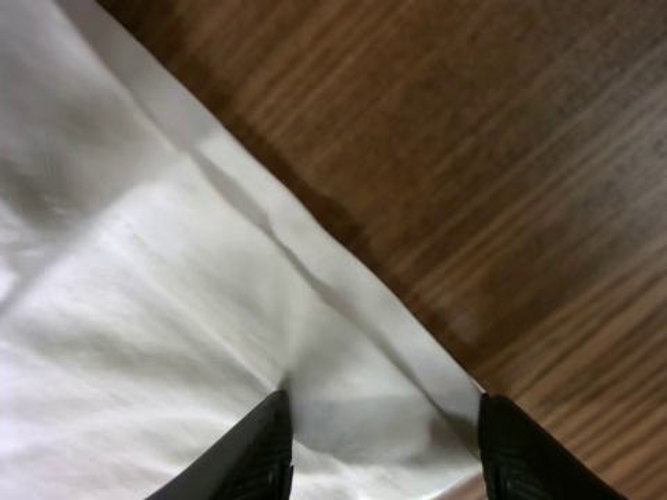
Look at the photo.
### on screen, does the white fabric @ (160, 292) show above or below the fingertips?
above

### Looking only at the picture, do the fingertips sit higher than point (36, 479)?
yes

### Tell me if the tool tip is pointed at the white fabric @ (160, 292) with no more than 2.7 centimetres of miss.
no

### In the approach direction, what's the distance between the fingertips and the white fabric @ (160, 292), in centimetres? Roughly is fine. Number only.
1

